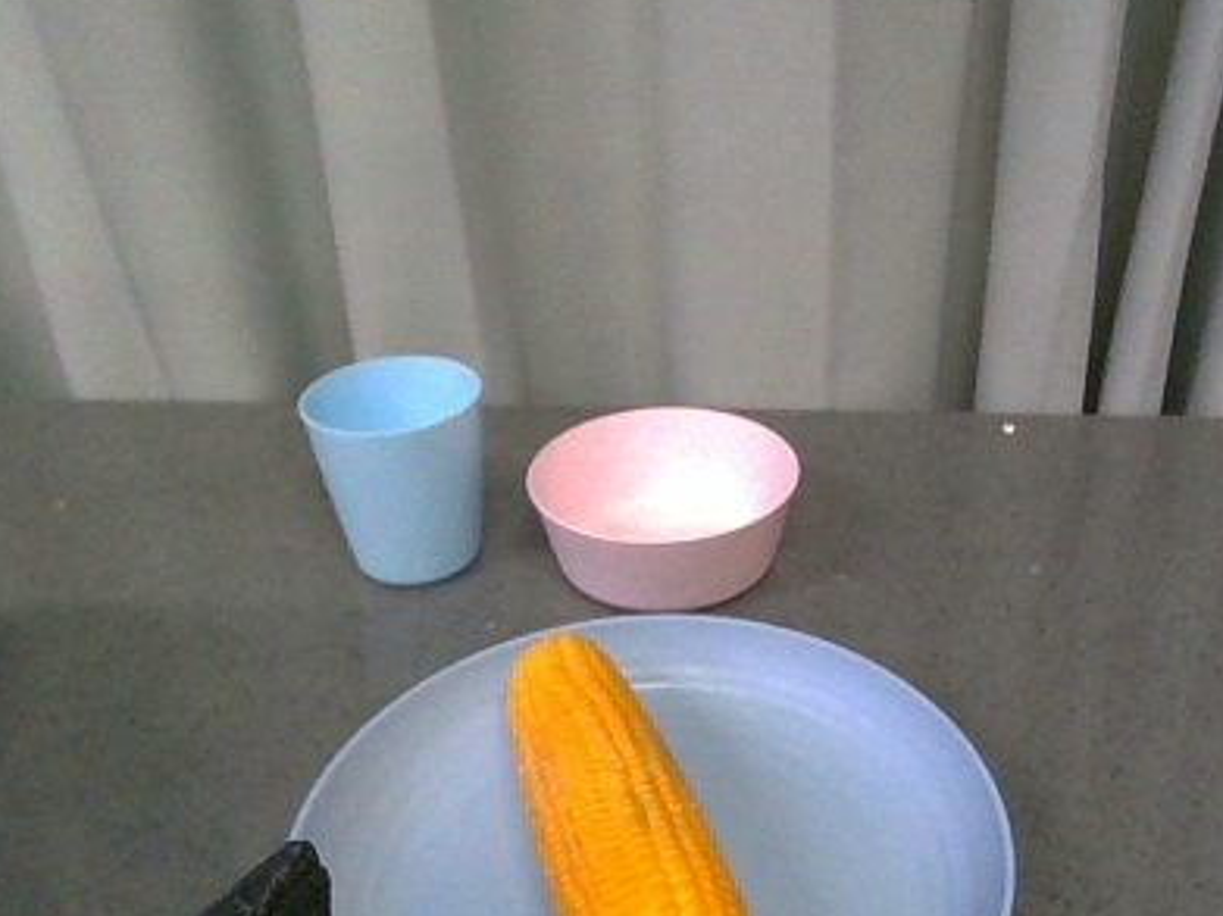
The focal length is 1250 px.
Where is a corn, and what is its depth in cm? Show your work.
Pixel: (649, 905)
Edges: (543, 858), (694, 798)
Size in pixels = √((694 − 543)² + (858 − 798)²) = 162 px
Physical size ≈ 4.8 cm
Distance = focal length × physical size / size in pixels = 1250 × 4.8 / 162 = 37.0 cm
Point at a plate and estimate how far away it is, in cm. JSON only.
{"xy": [855, 811], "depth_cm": 42.9}
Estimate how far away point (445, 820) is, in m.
0.424
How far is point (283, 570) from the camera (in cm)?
57.4
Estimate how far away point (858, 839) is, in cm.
41.9
